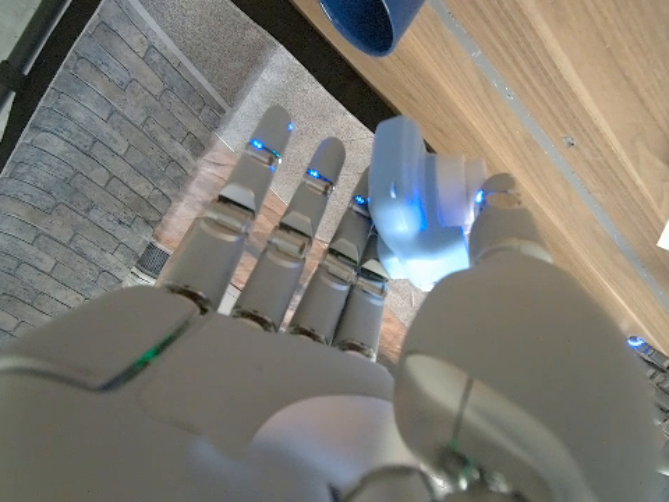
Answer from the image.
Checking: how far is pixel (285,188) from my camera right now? 52.2 cm.
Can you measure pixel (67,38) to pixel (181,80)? 15.3 cm.
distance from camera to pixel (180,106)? 47.8 cm.
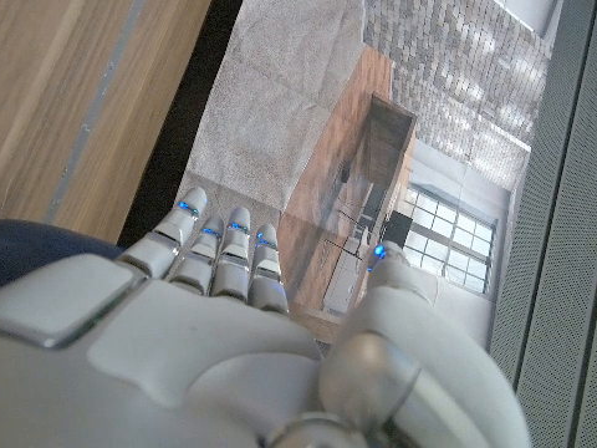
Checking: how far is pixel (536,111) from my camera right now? 79.1 cm.
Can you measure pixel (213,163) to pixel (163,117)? 12.1 cm.
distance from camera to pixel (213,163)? 50.3 cm.
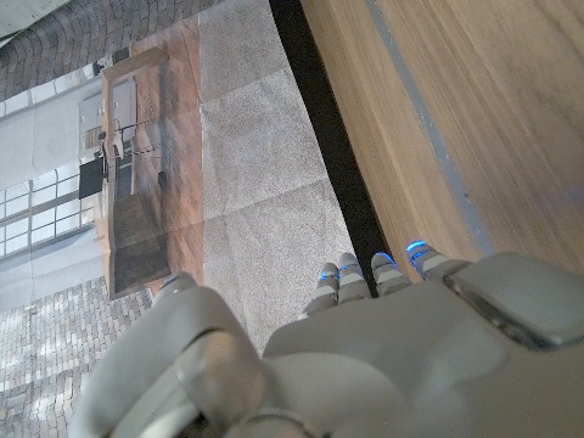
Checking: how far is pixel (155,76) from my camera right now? 60.3 cm.
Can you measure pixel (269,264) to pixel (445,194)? 27.9 cm.
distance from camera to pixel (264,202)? 47.6 cm.
